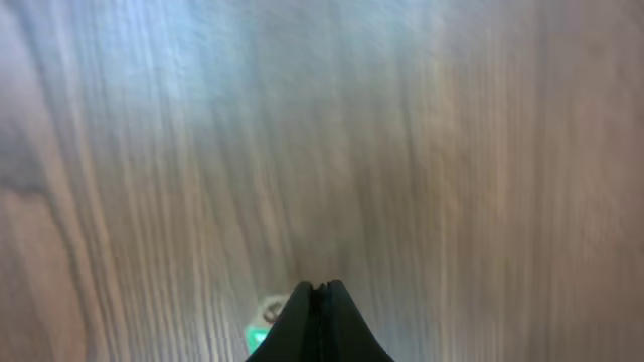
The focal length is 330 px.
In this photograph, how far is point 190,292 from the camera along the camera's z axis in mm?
201

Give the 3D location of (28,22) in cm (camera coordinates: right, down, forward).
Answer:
(-16.7, -9.0, 18.4)

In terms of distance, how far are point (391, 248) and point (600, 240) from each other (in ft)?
0.309

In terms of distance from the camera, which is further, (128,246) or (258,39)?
(128,246)

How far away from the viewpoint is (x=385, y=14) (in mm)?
145

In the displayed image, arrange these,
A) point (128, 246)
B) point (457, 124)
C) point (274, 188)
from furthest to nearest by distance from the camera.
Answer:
point (128, 246) > point (274, 188) > point (457, 124)

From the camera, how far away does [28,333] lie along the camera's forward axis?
0.793 ft

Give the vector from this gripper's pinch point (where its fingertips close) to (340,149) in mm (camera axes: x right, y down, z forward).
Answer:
(10, -50, 68)

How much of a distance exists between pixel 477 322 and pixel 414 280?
0.039 metres

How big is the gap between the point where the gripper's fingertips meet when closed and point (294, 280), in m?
0.093

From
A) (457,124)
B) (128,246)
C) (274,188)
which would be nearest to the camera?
(457,124)

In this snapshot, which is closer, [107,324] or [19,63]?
[19,63]

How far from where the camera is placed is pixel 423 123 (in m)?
0.152

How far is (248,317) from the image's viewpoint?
0.197 metres

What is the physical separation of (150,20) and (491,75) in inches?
6.69

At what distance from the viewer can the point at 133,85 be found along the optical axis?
17.9cm

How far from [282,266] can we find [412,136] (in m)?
0.100

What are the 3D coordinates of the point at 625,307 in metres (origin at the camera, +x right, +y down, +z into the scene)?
(0.142, 0.059, 0.152)

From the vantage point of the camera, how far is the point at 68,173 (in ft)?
0.660

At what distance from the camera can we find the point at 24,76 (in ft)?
0.630

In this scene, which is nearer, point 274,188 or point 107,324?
point 274,188

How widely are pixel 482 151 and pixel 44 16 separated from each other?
0.800 ft

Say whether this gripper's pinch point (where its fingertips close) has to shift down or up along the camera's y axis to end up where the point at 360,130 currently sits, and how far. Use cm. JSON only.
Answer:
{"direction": "up", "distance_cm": 5.9}

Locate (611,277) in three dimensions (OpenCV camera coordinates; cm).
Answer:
(13.5, 4.4, 15.1)

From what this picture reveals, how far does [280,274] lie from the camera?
185 millimetres

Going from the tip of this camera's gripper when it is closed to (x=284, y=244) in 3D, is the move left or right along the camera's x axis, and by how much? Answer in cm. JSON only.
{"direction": "left", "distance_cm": 2.0}

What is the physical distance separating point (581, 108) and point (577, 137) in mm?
12
